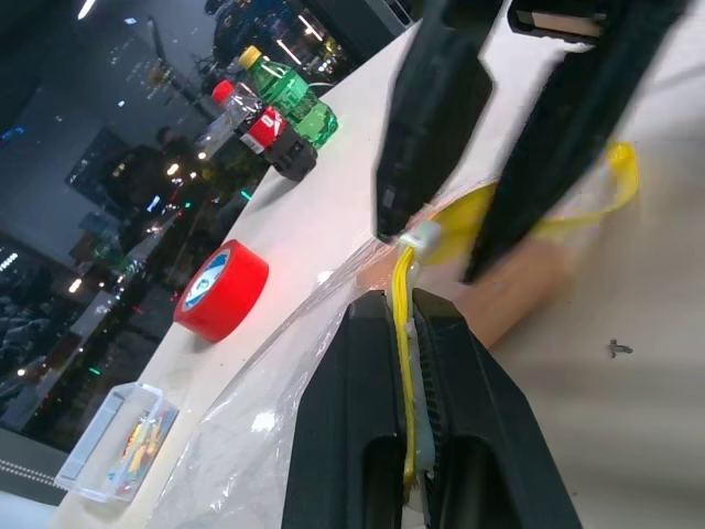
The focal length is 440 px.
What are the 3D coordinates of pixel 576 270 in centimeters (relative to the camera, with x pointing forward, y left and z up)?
(16.5, -8.4, 0.1)

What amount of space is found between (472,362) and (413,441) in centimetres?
1.5

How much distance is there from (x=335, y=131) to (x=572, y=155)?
1.702 feet

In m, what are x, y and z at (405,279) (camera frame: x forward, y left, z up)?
(0.091, -0.011, -0.001)

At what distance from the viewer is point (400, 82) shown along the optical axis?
9.8 centimetres

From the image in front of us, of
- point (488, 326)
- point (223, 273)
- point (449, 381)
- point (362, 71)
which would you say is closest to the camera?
point (449, 381)

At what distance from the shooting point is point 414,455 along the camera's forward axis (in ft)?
0.21

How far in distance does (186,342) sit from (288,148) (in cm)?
26.7

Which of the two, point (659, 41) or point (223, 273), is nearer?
point (659, 41)

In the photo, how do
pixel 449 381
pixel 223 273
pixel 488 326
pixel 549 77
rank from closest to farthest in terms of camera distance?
pixel 449 381 → pixel 549 77 → pixel 488 326 → pixel 223 273

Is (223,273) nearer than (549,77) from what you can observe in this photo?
No

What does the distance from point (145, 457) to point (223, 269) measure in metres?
0.18

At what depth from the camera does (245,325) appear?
42.1 cm

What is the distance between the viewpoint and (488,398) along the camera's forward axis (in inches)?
2.53

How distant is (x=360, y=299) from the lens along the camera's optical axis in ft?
0.29

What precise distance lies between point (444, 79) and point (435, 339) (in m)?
0.06

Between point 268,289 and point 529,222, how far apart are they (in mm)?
360

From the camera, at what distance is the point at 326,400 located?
0.214ft

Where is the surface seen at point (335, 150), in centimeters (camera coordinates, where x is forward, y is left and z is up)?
(52.6, 2.3, 14.8)

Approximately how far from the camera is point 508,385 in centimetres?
6.8

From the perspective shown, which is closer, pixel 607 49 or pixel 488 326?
pixel 607 49

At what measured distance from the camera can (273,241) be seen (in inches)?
19.75

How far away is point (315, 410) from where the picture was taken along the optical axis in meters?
0.06
